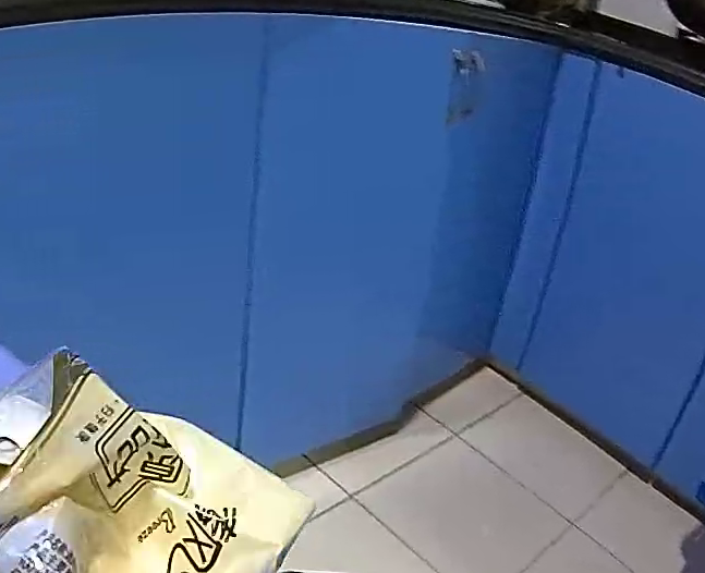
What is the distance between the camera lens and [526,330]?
4.755ft

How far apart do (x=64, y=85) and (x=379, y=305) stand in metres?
0.647

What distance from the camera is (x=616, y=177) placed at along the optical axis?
1216mm

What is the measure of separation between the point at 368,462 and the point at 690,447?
657 millimetres

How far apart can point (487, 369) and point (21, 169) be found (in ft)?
3.925

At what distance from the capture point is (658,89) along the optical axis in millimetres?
1107

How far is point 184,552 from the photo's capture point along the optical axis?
9.7 centimetres

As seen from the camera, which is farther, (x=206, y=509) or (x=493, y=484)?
(x=493, y=484)

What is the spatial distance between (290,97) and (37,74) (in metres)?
0.320

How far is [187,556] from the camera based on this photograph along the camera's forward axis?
0.097m

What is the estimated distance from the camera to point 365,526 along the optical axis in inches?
41.41

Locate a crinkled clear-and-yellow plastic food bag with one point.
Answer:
(111, 517)

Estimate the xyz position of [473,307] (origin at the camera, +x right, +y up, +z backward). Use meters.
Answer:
(0.250, -0.037, -1.373)

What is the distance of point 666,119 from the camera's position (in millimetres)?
1111

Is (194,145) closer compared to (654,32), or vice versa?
(194,145)

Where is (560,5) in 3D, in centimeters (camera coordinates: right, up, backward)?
(53.4, 69.9, -150.1)

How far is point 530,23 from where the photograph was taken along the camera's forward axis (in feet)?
3.659

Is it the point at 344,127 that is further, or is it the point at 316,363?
the point at 316,363
